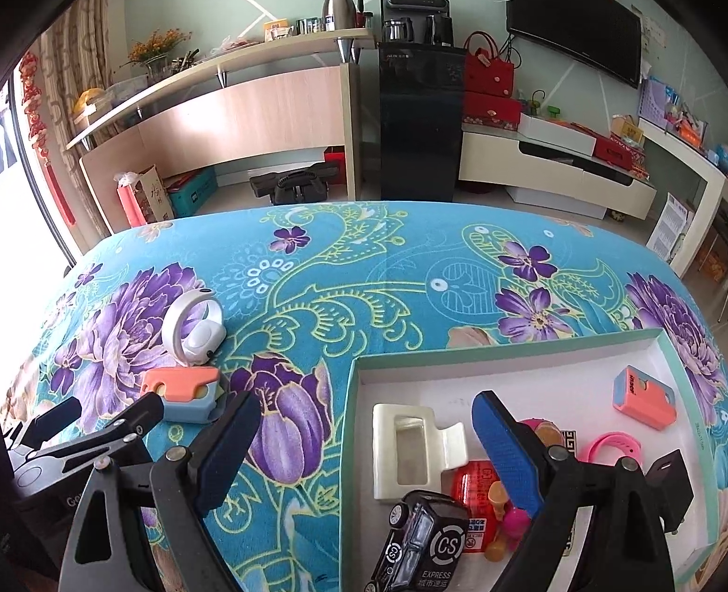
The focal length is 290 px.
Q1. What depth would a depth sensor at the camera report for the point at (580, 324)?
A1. 0.205 m.

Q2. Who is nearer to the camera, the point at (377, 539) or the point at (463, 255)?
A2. The point at (377, 539).

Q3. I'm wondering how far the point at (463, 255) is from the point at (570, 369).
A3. 0.146 m.

